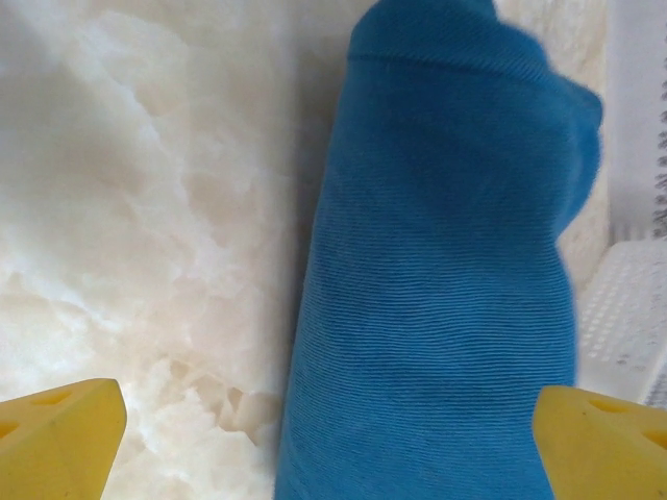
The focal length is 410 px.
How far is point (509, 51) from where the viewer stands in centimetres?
13.5

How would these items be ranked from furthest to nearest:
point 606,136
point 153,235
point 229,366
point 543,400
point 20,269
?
point 606,136 > point 229,366 > point 153,235 > point 20,269 > point 543,400

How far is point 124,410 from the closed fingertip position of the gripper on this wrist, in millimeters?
48

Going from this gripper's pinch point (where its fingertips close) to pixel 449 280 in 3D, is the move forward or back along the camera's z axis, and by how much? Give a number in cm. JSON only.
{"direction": "forward", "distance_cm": 4.8}

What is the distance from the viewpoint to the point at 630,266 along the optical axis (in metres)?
0.485

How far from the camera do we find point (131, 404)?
6.68 inches

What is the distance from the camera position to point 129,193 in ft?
0.483

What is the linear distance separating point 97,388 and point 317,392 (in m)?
0.091

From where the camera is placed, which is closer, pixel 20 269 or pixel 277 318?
pixel 20 269

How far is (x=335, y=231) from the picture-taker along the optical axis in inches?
6.11

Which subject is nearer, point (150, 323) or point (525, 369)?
point (525, 369)

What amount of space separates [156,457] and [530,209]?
0.187 meters

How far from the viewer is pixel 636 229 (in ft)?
1.705

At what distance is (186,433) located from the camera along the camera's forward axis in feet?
0.625

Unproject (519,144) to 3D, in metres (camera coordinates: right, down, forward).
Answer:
(0.065, -0.037, 0.137)

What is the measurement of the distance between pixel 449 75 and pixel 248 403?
17.6cm

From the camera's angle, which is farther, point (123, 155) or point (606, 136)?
point (606, 136)

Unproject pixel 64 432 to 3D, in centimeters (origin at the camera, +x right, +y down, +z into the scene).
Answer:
(-4.8, 3.3, 7.5)

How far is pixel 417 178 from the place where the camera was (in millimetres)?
144

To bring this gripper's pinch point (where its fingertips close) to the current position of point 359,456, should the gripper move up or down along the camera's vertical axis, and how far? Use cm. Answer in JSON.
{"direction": "down", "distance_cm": 4.4}

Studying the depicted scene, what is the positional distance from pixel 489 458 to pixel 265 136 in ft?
0.500

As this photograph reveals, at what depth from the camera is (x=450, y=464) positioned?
14.7 centimetres

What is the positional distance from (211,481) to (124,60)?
0.195m

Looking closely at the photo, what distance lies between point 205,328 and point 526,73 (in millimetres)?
160

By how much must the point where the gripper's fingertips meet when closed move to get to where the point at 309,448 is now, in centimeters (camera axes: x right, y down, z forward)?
(-0.8, 4.6, 7.4)

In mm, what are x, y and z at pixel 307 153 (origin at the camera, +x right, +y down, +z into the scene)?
(-9, -47, 192)

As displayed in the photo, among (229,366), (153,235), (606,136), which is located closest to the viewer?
(153,235)
